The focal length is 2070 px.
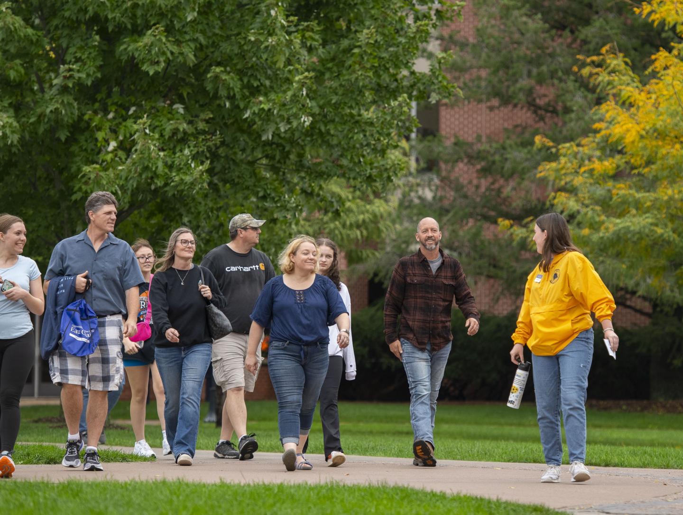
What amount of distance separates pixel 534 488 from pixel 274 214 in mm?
18103

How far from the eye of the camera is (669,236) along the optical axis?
109ft

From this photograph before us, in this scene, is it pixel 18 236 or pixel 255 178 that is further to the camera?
pixel 255 178

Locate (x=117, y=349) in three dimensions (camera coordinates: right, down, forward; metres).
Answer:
(-1.75, 0.72, 16.16)

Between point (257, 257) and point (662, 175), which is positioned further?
point (662, 175)

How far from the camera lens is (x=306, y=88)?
2947cm

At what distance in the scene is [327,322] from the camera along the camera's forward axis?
1697 centimetres

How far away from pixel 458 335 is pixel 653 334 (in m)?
7.71

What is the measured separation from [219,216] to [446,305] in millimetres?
14530

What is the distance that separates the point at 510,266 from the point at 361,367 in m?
10.1

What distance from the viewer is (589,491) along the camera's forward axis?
14.2m

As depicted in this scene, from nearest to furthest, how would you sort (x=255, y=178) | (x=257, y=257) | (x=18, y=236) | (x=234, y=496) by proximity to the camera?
1. (x=234, y=496)
2. (x=18, y=236)
3. (x=257, y=257)
4. (x=255, y=178)

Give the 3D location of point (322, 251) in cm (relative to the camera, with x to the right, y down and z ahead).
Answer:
(-17, -5, 1872)

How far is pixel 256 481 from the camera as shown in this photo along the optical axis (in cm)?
1461

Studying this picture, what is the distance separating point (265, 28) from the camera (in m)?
29.3

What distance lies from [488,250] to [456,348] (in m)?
5.93

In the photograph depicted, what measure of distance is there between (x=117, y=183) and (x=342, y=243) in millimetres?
28296

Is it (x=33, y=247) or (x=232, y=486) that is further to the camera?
(x=33, y=247)

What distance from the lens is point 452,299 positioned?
18.6 meters

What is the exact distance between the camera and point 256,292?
19219mm

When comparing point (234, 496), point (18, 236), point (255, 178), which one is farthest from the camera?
point (255, 178)

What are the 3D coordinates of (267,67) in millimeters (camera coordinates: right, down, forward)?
(-1074, -2743, 29922)

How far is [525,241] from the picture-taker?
48.8m
